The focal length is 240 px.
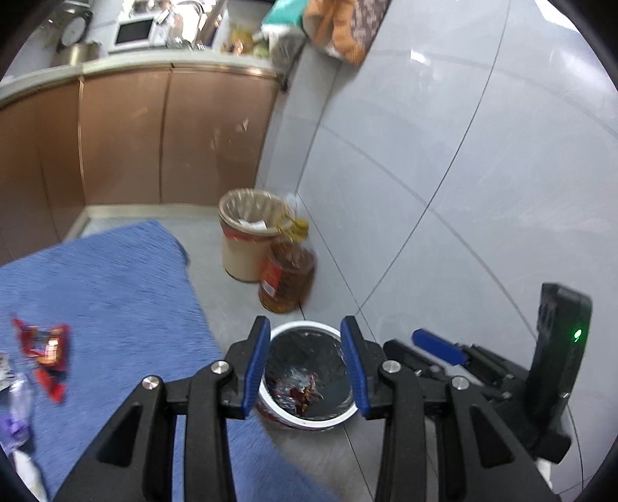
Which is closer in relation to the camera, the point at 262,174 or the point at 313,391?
the point at 313,391

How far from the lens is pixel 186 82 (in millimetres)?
637

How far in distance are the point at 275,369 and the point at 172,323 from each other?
1.285 feet

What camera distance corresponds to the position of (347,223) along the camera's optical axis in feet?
2.062

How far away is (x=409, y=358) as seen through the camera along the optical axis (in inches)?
6.16

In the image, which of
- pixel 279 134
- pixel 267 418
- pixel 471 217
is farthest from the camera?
pixel 279 134

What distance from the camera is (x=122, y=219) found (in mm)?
916

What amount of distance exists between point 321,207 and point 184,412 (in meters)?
0.739

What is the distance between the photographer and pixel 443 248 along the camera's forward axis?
349mm

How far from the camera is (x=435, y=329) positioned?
1.177 ft

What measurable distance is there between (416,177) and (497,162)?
0.575 ft

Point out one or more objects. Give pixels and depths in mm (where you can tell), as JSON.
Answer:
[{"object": "blue cloth", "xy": [112, 294], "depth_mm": 222}, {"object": "grey tiled wall", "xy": [464, 155], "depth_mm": 295}, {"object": "small white-rimmed bin", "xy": [309, 380], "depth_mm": 609}, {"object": "beige lined bin", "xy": [247, 232], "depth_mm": 726}, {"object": "red snack wrapper", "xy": [44, 348]}]

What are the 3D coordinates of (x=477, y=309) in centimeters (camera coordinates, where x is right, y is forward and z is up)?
(26.0, 28.3, -7.6)

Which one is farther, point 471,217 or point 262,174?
point 262,174

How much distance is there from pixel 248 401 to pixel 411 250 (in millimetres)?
423

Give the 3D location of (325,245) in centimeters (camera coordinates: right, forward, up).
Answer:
(6.2, 74.0, 4.4)

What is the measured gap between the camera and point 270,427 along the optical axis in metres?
0.533

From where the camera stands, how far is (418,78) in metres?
0.347
